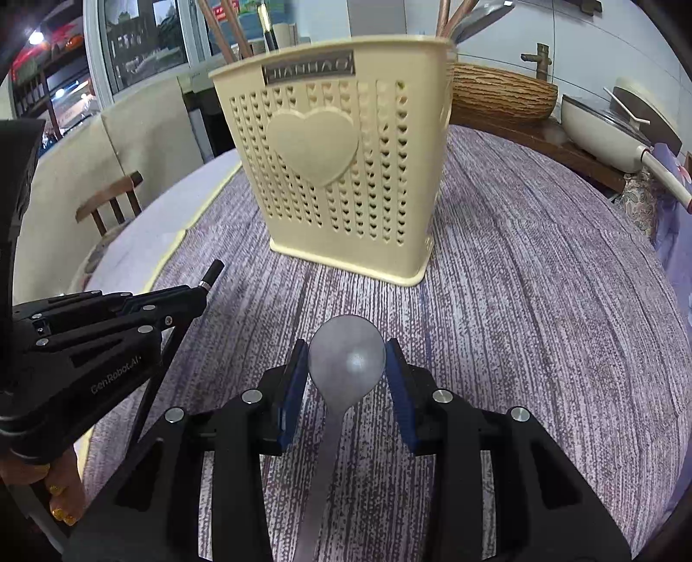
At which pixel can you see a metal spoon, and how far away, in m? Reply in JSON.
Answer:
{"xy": [347, 361], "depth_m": 0.113}

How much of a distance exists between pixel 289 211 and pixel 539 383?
8.08 inches

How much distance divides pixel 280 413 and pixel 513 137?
67.1 centimetres

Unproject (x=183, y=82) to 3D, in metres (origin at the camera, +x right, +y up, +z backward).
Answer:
(-0.571, 0.687, -0.601)

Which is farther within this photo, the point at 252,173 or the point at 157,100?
the point at 157,100

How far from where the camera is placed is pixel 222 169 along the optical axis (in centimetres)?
37.9

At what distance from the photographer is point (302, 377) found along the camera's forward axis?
0.102m

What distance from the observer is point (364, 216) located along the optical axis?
15.8 cm

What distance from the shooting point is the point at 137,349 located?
0.071m

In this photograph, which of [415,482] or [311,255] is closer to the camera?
[415,482]

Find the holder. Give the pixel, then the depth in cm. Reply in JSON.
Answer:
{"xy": [342, 164], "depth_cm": 13.4}

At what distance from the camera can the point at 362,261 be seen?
18.9 cm

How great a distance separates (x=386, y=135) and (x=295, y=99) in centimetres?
5.2

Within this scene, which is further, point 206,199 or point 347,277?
point 206,199

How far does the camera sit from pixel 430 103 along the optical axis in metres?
0.092

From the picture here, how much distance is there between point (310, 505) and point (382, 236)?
0.523ft

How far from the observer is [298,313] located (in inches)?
7.03

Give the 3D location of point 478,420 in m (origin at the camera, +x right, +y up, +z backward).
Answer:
(0.038, -0.041, -0.063)

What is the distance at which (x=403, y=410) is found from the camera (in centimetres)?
7.8
